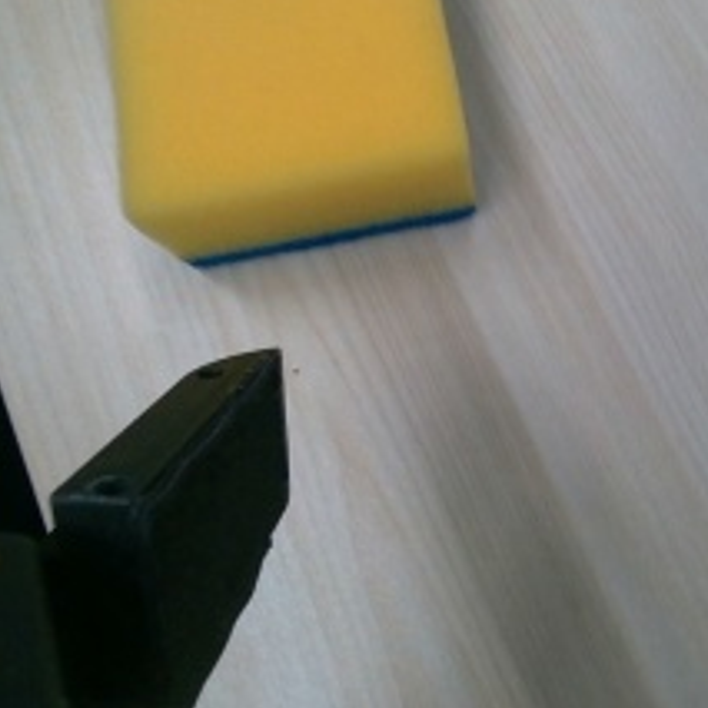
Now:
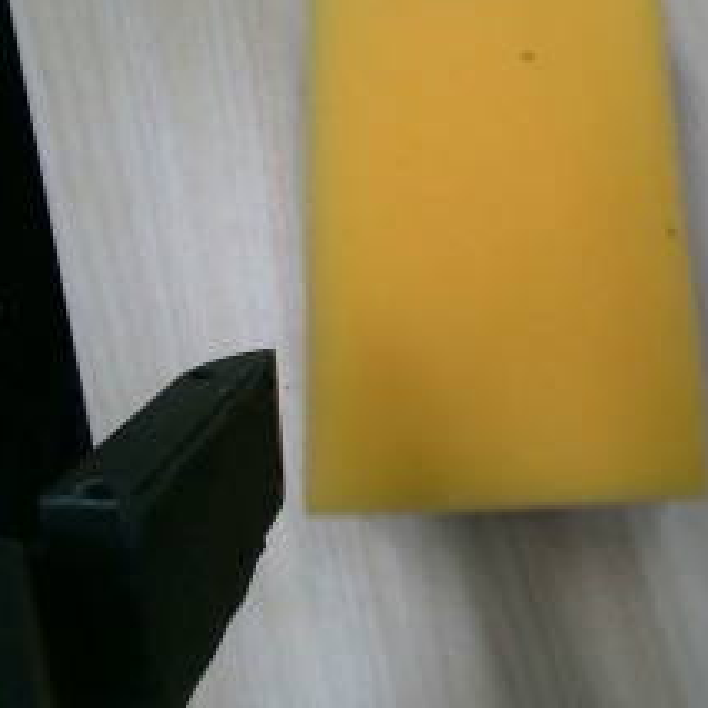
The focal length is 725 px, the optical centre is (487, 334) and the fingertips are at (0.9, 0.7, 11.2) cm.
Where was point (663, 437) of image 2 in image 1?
[422, 102]
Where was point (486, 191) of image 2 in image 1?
out of view
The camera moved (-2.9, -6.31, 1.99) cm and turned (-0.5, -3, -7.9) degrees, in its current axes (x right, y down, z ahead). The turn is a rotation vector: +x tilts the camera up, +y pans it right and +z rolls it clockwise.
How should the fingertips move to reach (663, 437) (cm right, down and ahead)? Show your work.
Match in image 1: (422, 102)
Lens distortion: small
Corrected for the turn = (422, 102) rotated by (0.5, 3, 7.9) degrees = (493, 91)
Shift in y = 91 − 437 = -346 px
Pixels from centre = 91 − 334 = -243 px
Depth = (focal length × move down − pixels from centre × move ahead) / shift = (725 × (-6.31) − (-243) × 1.99) / (-346) = (-4574.75 − (-483.57)) / (-346) = -4091.18 / (-346) = 11.8 cm
Right of the camera = (x − centre x) × depth / focal length = (663 − 487) × 11.8 / 725 = 2.9 cm
Down from the camera = (y − centre y) × depth / focal length = (437 − 334) × 11.8 / 725 = 1.7 cm
From the fingertips = (right, down, depth) − fingertips = (2.9, 1.7, 11.8) − (0.9, 0.7, 11.2) = (2.0, 1.0, 0.6) cm
Between the fingers? maybe
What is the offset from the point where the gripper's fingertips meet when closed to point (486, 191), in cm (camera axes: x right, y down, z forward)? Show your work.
Match in image 1: out of view, so can't triangulate
Depth by eye ≈ 13.2 cm
Right of the camera = (x − centre x) × depth / focal length = (486 − 487) × 13.2 / 725 = 0.0 cm
Down from the camera = (y − centre y) × depth / focal length = (191 − 334) × 13.2 / 725 = -2.6 cm
From the fingertips = (right, down, depth) − fingertips = (0.0, -2.6, 13.2) − (0.9, 0.7, 11.2) = (-0.9, -3.3, 2.0) cm
Between the fingers? no
